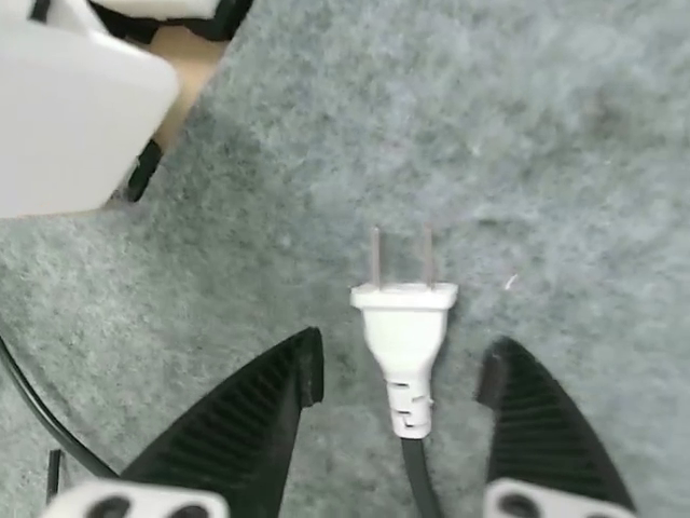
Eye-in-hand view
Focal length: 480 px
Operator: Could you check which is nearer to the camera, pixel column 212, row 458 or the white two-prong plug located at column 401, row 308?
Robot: Pixel column 212, row 458 is closer to the camera.
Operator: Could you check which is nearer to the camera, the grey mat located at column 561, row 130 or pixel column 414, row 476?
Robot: The grey mat located at column 561, row 130 is closer to the camera.
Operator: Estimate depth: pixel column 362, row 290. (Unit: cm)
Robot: Maybe 13 cm.
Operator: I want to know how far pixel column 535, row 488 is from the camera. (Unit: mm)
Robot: 79 mm or so.
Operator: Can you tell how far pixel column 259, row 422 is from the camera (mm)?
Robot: Roughly 95 mm.
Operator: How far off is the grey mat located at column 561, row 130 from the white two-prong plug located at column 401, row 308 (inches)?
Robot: Estimated: 2 in.
